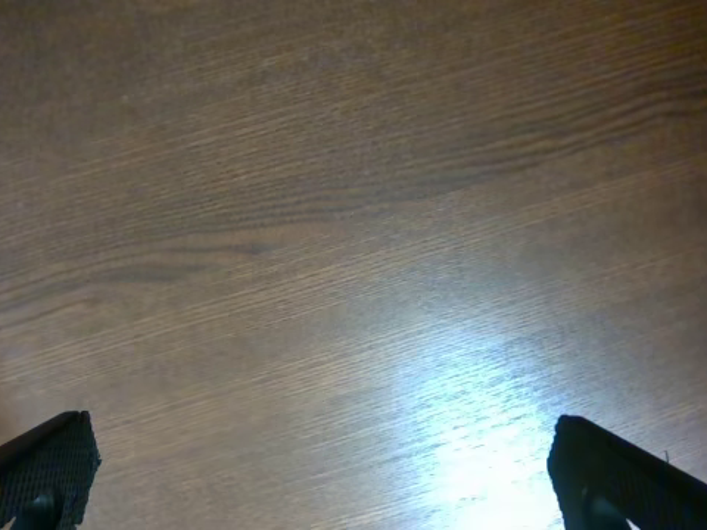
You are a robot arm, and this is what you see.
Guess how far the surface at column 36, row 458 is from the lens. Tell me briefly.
I'd estimate 73 mm.

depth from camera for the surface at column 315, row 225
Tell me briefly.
Roughly 268 mm.

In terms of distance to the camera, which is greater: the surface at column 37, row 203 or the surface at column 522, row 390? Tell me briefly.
The surface at column 522, row 390 is more distant.

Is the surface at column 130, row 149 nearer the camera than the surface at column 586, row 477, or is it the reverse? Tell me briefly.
The nearer one is the surface at column 586, row 477.

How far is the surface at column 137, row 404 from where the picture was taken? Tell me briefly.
It's roughly 266 mm from the lens.

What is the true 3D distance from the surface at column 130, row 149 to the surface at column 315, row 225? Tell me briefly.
It's about 107 mm.

